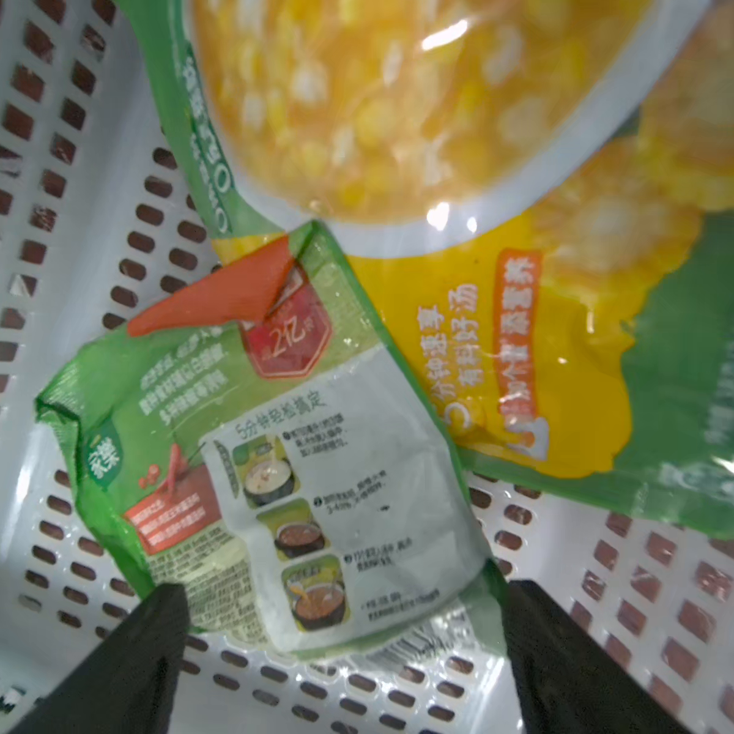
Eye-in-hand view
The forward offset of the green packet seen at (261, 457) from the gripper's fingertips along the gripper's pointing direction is 0.9 in.
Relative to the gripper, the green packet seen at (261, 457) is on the left.
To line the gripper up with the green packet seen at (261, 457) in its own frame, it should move 0.8 in left and 0.8 in up.
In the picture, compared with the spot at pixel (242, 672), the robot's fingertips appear higher.
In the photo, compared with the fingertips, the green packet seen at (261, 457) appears higher.
